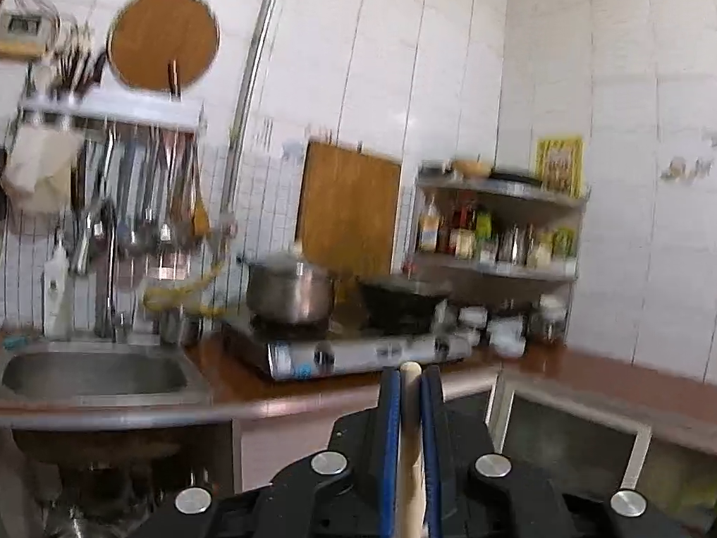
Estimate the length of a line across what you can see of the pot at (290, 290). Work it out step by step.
Real span ≈ 24.0 cm
Opposite edges: (246, 295), (333, 283)
Span in the image = √((333 − 246)² + (295 − 283)²) = 88 px
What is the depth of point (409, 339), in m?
1.260
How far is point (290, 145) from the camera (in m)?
1.438
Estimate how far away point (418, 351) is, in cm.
125.2
